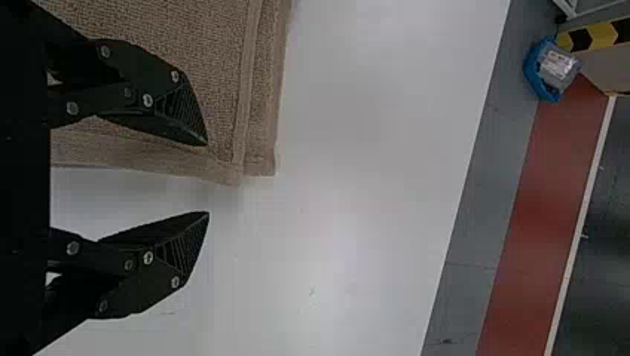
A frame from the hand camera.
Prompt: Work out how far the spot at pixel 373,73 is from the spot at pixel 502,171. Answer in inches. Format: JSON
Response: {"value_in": 68.8}

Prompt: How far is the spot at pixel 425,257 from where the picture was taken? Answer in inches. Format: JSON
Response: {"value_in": 13.3}

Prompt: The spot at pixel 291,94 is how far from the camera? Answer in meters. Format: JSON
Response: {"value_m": 0.248}

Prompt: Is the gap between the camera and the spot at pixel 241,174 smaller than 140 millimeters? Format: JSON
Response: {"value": false}

